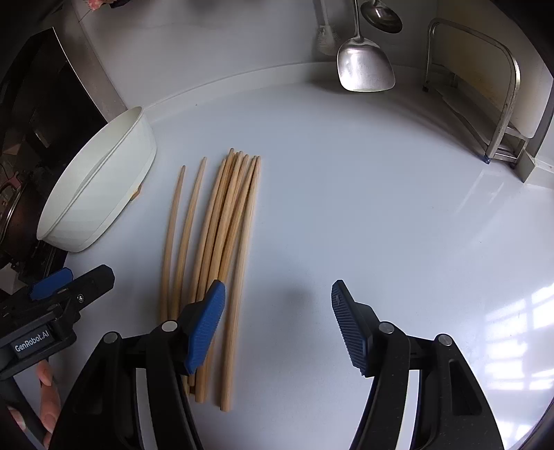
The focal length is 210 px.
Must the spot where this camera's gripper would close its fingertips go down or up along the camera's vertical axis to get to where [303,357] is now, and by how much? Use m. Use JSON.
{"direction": "down", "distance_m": 0.044}

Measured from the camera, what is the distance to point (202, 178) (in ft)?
0.757

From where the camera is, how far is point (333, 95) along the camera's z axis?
0.279 metres

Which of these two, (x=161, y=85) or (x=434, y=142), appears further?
(x=161, y=85)

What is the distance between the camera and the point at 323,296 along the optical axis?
5.59 inches

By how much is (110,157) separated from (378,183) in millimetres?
293

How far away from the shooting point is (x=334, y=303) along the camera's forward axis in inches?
4.51

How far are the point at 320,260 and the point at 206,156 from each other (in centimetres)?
19.9

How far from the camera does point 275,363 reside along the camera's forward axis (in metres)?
0.125

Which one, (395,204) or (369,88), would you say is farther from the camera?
(369,88)

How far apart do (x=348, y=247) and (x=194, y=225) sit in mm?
143

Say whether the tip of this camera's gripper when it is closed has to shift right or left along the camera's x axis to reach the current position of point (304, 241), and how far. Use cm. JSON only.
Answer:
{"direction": "right", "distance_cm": 2.0}

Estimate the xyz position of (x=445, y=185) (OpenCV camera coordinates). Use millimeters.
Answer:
(169, -51, 162)

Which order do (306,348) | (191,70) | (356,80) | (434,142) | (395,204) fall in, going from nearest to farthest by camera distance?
(306,348)
(395,204)
(434,142)
(356,80)
(191,70)

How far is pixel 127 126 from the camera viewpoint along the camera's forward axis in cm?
30.8

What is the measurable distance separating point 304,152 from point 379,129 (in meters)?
0.105

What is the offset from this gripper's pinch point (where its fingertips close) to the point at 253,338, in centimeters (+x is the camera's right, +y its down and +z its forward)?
(-1.8, 3.5, 0.7)

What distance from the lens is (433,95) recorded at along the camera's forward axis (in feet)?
0.825

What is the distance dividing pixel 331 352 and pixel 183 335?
0.095 meters

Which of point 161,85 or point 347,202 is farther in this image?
point 161,85

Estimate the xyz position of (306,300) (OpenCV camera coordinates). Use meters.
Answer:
(0.020, 0.045, 0.143)

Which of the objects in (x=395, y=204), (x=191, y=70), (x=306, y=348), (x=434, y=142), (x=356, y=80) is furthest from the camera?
(x=191, y=70)

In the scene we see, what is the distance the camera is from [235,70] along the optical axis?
0.318 m

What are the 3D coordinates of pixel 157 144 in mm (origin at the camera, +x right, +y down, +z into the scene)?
(-222, -168, 318)

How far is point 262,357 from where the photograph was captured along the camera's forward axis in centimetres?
12.8

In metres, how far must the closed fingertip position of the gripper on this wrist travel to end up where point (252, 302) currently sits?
0.031
